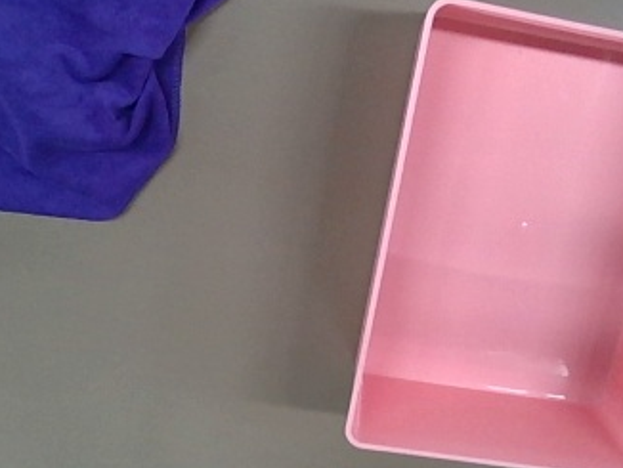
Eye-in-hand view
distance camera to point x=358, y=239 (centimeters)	59.8
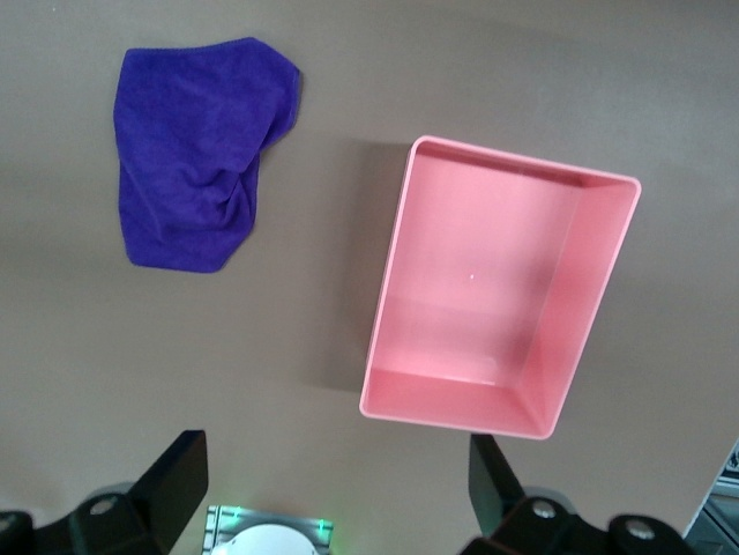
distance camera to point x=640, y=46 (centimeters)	50.0
